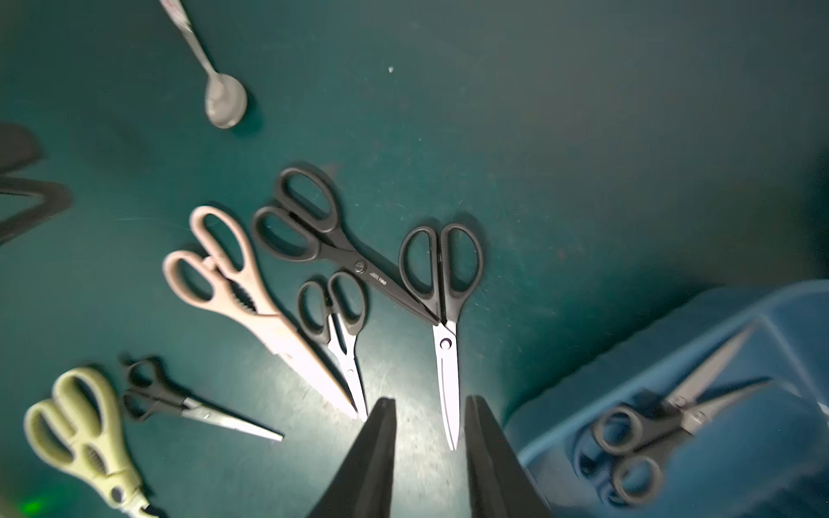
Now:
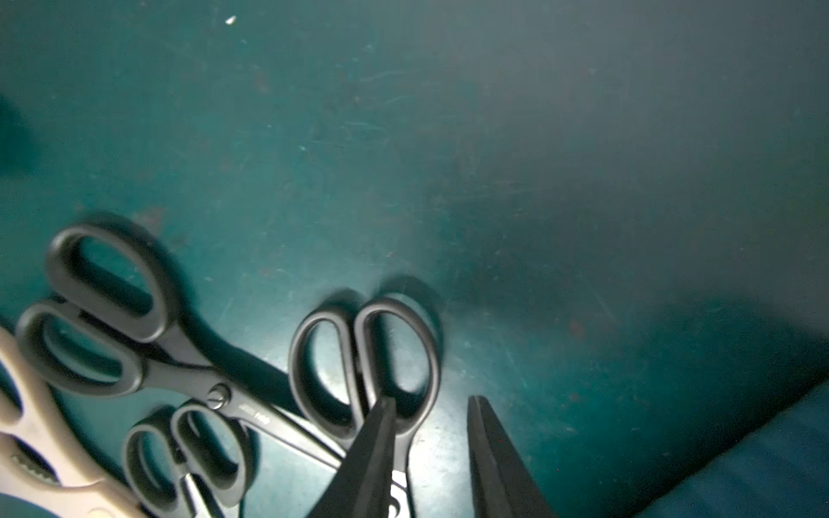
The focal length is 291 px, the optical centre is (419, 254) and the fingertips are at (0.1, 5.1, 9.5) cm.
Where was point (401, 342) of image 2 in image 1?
[462, 252]
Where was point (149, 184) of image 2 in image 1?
[331, 150]
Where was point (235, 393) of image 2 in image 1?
[369, 266]
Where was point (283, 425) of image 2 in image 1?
[392, 288]
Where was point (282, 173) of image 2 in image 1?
[406, 152]
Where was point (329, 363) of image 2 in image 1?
[421, 257]
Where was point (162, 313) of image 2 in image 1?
[335, 218]
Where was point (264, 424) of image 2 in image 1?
[382, 285]
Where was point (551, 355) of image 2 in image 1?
[546, 268]
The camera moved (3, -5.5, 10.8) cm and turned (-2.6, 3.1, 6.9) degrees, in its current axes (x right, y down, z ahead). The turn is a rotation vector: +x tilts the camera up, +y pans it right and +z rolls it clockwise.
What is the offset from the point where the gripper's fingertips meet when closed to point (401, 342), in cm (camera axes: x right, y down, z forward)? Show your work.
In image 1: (462, 252)
Lens distortion: small
Without the rotation = (462, 252) rotated by (2.6, -3.1, -6.9) degrees = (445, 235)
Shift in y = 235 − 342 = -107 px
Pixels from centre = 235 − 254 = -19 px
Depth = (focal length × move down − pixels from centre × move ahead) / shift = (291 × (-5.5) − (-19) × 10.8) / (-107) = (-1600.5 − (-205.2)) / (-107) = -1395.3 / (-107) = 13.0 cm
Right of the camera ≈ -0.8 cm
Down from the camera ≈ 3.7 cm
From the fingertips = (right, down, depth) − fingertips = (-0.8, 3.7, 13.0) − (0.1, 5.1, 9.5) = (-0.9, -1.4, 3.5) cm
Would the fingertips close on that exact spot? no
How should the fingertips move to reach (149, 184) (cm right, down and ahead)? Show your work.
In image 1: (331, 150)
Lens distortion: small
Without the rotation = (331, 150) rotated by (2.6, -3.1, -6.9) degrees = (299, 145)
Shift in x = 299 − 149 = 150 px
Pixels from centre = 299 − 419 = -120 px
Depth = (focal length × move right − pixels from centre × move ahead) / shift = (291 × 3 − (-120) × 10.8) / 150 = (873 − (-1296)) / 150 = 2169 / 150 = 14.5 cm
Right of the camera ≈ -13.5 cm
Down from the camera ≈ -3.2 cm
From the fingertips = (right, down, depth) − fingertips = (-13.5, -3.2, 14.5) − (0.1, 5.1, 9.5) = (-13.6, -8.3, 5.0) cm
Would the fingertips close on that exact spot? no
